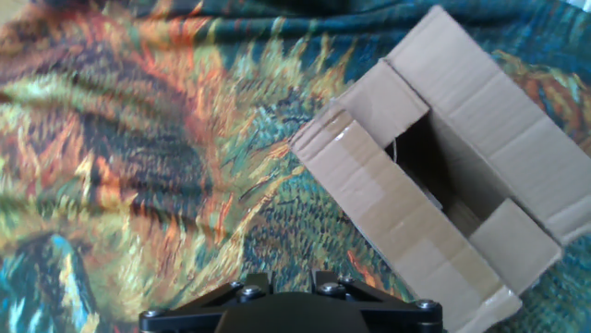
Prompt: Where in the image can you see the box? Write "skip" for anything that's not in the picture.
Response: (434, 176)

